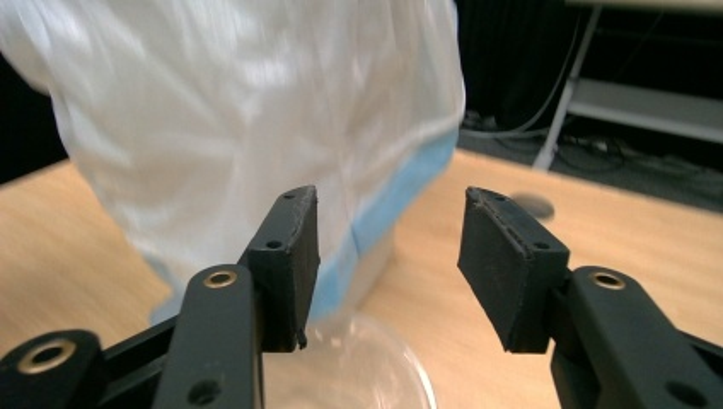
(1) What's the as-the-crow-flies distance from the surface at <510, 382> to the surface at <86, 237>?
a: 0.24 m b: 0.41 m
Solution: b
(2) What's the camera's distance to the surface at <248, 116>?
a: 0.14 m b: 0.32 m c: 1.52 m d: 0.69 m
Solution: a
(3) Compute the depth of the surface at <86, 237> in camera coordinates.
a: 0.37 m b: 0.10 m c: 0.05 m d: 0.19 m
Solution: a
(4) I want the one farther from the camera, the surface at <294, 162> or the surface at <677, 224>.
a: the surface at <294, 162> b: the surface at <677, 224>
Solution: b
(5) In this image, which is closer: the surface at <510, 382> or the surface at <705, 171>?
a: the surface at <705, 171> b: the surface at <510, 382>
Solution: b
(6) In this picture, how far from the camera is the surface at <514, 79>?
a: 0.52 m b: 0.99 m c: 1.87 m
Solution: c
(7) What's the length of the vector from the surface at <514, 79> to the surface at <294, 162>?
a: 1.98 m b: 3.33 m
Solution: a
